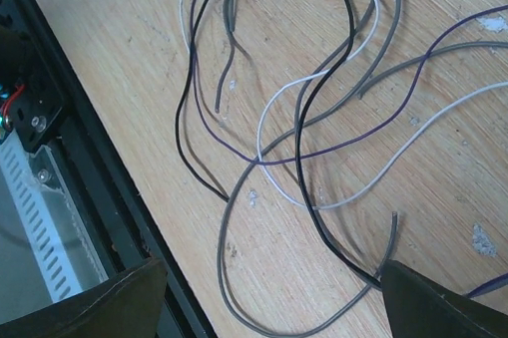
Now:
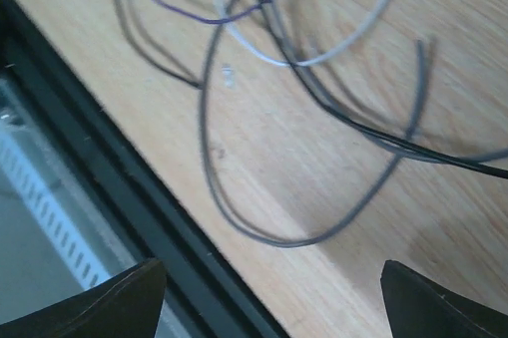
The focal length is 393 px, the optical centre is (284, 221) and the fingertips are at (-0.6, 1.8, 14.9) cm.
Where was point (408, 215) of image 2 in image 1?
[371, 330]
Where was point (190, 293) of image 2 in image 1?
out of view
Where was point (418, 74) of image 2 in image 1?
[391, 234]
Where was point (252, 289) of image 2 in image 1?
out of view
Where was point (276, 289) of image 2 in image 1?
out of view
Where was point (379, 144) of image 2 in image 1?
[357, 275]
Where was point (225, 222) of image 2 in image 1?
[224, 308]
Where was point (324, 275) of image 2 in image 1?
out of view
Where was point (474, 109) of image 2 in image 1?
[425, 265]
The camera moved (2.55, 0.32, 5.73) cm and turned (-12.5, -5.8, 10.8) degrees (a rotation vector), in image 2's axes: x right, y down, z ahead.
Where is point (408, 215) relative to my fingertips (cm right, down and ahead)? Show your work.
In image 1: (371, 330)
Lens distortion: small
With the camera's turn undone = (371, 330) rotated by (12.5, 5.8, -10.8) degrees = (421, 222)
Parallax in x = 421 − 408 = 13 px
Pixels from centre = 421 − 284 = 137 px
Depth = (focal length × move right − pixels from centre × move ahead) ÷ parallax = (393 × 2.55 − 137 × 5.73) ÷ 13 = (1002.15 − 785.01) ÷ 13 = 217.14 ÷ 13 = 16.7 cm
Right of the camera = (x − centre x) × depth ÷ focal length = (408 − 284) × 16.7 ÷ 393 = 5.3 cm
Down from the camera = (y − centre y) × depth ÷ focal length = (215 − 221) × 16.7 ÷ 393 = -0.3 cm
Offset = (right, down, depth) − fingertips = (5.3, -0.3, 16.7) − (-0.6, 1.8, 14.9) = (5.9, -2.1, 1.8) cm
Between the fingers? no
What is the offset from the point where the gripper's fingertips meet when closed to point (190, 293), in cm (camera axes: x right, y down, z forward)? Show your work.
In image 1: out of view, so can't triangulate
Depth ≈ 23.9 cm
Right of the camera = (x − centre x) × depth ÷ focal length = (190 − 284) × 23.9 ÷ 393 = -5.7 cm
Down from the camera = (y − centre y) × depth ÷ focal length = (293 − 221) × 23.9 ÷ 393 = 4.4 cm
Offset = (right, down, depth) − fingertips = (-5.7, 4.4, 23.9) − (-0.6, 1.8, 14.9) = (-5.1, 2.6, 9.0) cm
Between the fingers? no
